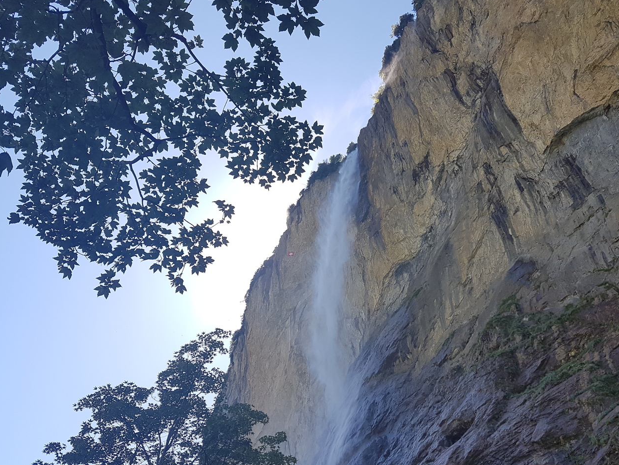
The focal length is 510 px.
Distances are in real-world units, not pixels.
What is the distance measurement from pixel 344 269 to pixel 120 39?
1880cm

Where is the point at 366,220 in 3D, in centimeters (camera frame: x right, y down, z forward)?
(261, -54, 2281)

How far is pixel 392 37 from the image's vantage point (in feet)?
76.3

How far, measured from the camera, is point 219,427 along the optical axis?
19.0m

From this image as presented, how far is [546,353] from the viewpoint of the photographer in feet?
29.7

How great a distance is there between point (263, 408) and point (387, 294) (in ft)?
49.4

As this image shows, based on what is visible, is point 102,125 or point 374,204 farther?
point 374,204

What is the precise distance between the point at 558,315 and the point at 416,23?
13.8m

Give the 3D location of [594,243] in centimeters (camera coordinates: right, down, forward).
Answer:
(561, 22, 963)

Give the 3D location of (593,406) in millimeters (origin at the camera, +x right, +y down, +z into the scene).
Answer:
(4173, 2560, 7115)

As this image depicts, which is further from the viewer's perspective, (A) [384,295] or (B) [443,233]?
(A) [384,295]

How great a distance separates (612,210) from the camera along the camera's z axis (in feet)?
31.5

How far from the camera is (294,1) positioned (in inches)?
263

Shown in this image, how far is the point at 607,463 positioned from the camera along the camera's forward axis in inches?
243

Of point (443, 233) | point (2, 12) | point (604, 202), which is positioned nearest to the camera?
point (2, 12)

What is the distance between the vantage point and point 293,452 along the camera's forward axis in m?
25.3

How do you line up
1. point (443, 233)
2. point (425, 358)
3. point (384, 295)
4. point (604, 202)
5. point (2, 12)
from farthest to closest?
point (384, 295) → point (443, 233) → point (425, 358) → point (604, 202) → point (2, 12)

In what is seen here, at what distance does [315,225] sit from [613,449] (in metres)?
24.8

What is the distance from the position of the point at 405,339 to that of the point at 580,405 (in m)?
8.22

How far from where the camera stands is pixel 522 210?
40.3ft

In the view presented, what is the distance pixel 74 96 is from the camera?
733 cm

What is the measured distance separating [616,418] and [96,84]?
8.56m

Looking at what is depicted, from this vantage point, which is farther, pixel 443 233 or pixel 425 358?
pixel 443 233
